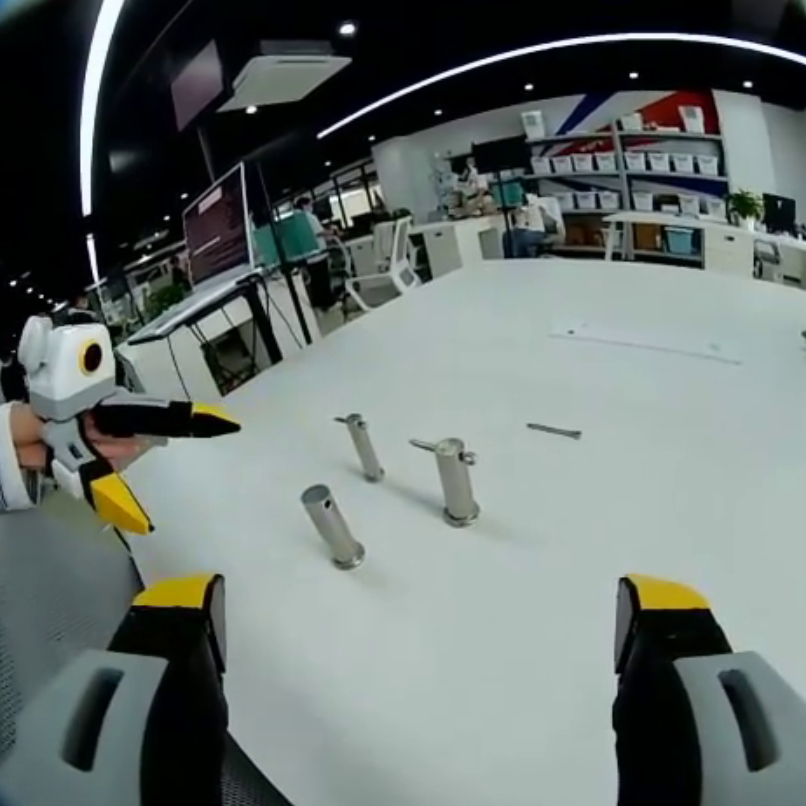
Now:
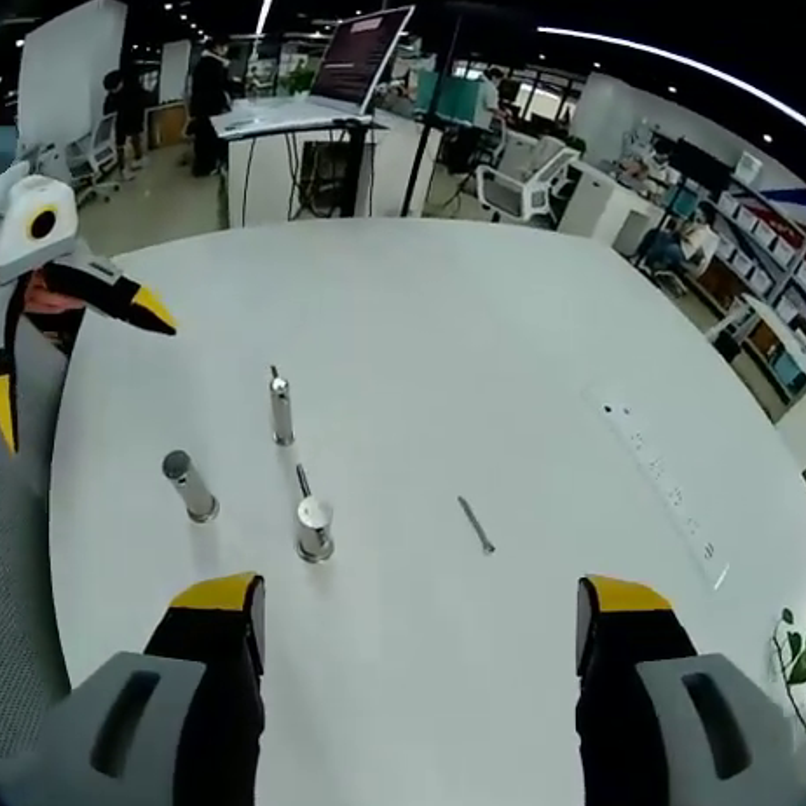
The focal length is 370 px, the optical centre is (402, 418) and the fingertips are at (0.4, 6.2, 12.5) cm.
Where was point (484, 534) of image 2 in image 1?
[564, 430]
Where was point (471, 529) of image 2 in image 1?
[553, 435]
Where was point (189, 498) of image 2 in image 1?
[334, 542]
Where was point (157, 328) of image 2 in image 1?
[223, 430]
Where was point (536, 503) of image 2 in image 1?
[578, 397]
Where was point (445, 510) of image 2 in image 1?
[526, 435]
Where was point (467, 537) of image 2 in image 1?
[555, 440]
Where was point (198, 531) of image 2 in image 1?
[355, 575]
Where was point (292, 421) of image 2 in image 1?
[374, 454]
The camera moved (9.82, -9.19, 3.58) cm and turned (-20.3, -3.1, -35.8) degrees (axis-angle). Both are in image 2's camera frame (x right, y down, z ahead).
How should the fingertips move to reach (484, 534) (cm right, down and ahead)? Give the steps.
Same point in image 1: (564, 430)
Lens distortion: small
Without the rotation = (564, 430) rotated by (20.3, 3.1, 35.8) degrees = (589, 407)
Parallax in y = 407 - 534 = -127 px
Pixels from centre = 407 - 418 = -11 px
Depth = (focal length * move down - pixels from centre * move ahead) / parallax = (370 * (-9.19) - (-11) * 3.58) / (-127) = (-3400.3 - (-39.38)) / (-127) = -3360.92 / (-127) = 26.5 cm
Right of the camera ~ 6.2 cm
Down from the camera ~ 8.8 cm
Offset = (right, down, depth) - fingertips = (6.2, 8.8, 26.5) - (0.4, 6.2, 12.5) = (5.8, 2.6, 14.0) cm
Would closing now pinch that exact spot? no
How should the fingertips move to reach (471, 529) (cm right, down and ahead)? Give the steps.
Same point in image 1: (553, 435)
Lens distortion: small
Without the rotation = (553, 435) rotated by (20.3, 3.1, 35.8) degrees = (577, 404)
Parallax in y = 404 - 529 = -125 px
Pixels from centre = 404 - 418 = -14 px
Depth = (focal length * move down - pixels from centre * move ahead) / parallax = (370 * (-9.19) - (-14) * 3.58) / (-125) = (-3400.3 - (-50.12)) / (-125) = -3350.18 / (-125) = 26.8 cm
Right of the camera ~ 5.3 cm
Down from the camera ~ 8.4 cm
Offset = (right, down, depth) - fingertips = (5.3, 8.4, 26.8) - (0.4, 6.2, 12.5) = (4.9, 2.2, 14.3) cm
Would closing now pinch that exact spot? no
